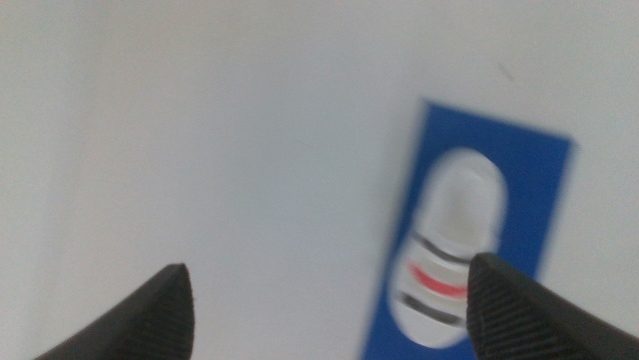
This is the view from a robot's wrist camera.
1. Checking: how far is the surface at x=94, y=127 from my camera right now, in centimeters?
The surface at x=94, y=127 lies at roughly 42.7 centimeters from the camera.
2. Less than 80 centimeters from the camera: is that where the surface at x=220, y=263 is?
Yes.
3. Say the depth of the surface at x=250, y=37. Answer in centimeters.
Along the camera's viewing axis, the surface at x=250, y=37 is 37.9 centimeters out.
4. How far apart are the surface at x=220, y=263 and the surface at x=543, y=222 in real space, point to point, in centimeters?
The actual distance between the surface at x=220, y=263 and the surface at x=543, y=222 is close to 24.7 centimeters.
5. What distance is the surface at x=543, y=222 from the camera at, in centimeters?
Along the camera's viewing axis, the surface at x=543, y=222 is 30.4 centimeters out.
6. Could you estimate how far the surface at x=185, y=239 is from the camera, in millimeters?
From the viewpoint of this photo, the surface at x=185, y=239 is 389 millimeters away.
